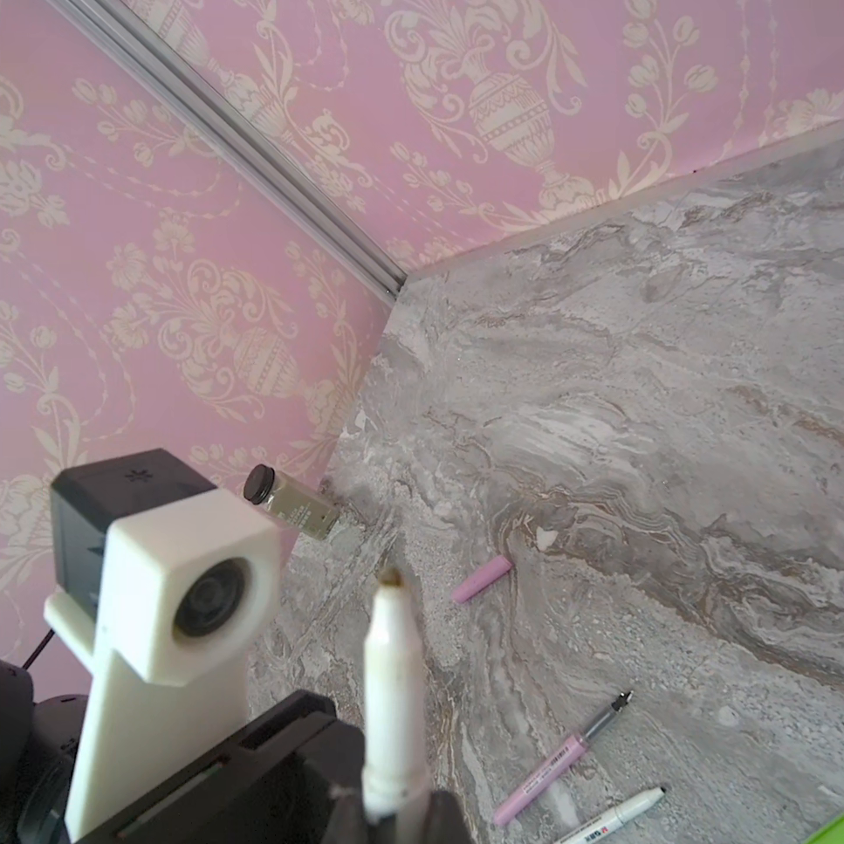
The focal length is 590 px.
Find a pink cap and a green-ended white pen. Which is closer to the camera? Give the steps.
Pink cap: at (499, 564), depth ≈ 48.5 cm
Green-ended white pen: at (633, 807), depth ≈ 33.6 cm
Comparison: 33.6 < 48.5
Answer: green-ended white pen
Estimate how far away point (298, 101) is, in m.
0.667
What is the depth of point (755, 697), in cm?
32.2
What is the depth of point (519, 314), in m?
0.613
